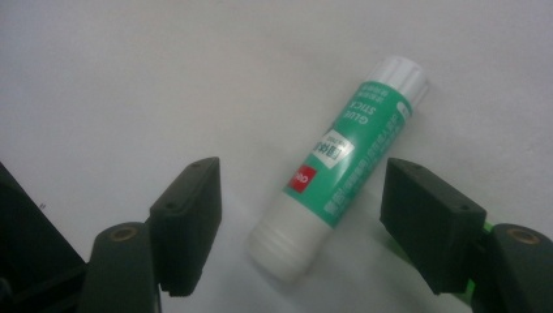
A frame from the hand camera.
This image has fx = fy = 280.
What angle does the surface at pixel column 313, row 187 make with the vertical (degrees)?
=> 85
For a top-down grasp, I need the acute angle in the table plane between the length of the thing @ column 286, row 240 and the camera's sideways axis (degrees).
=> 53
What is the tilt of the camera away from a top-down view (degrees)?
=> 17
